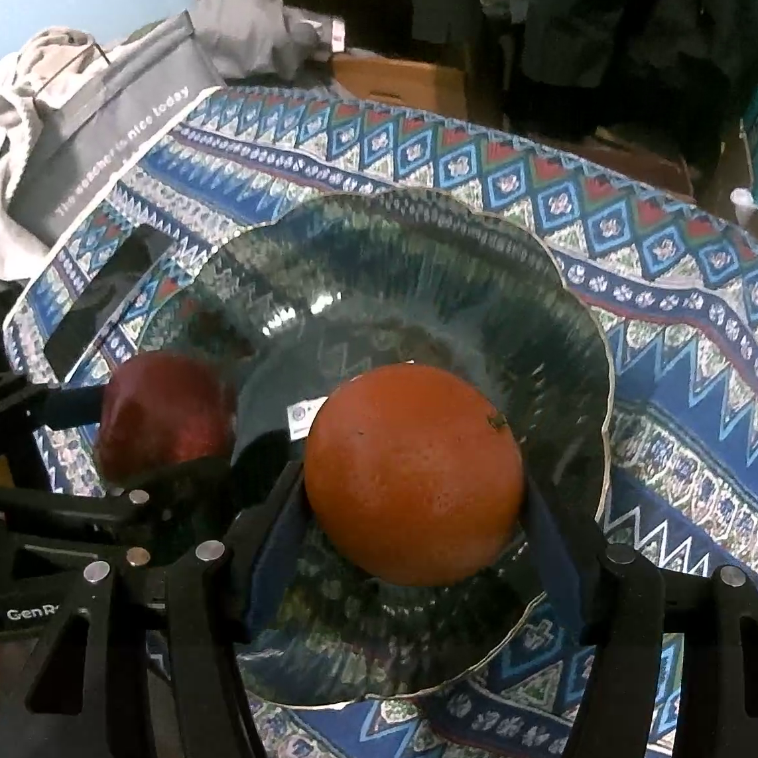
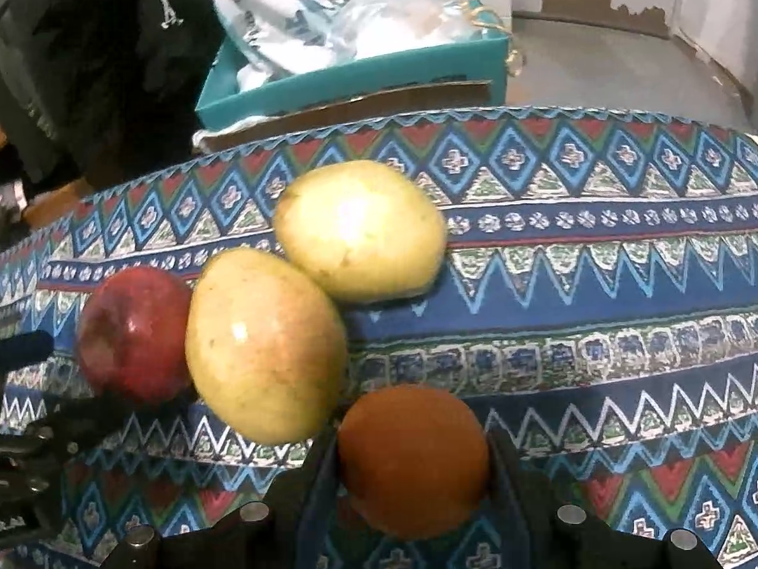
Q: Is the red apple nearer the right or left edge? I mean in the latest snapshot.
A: left
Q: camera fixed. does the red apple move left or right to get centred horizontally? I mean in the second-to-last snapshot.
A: right
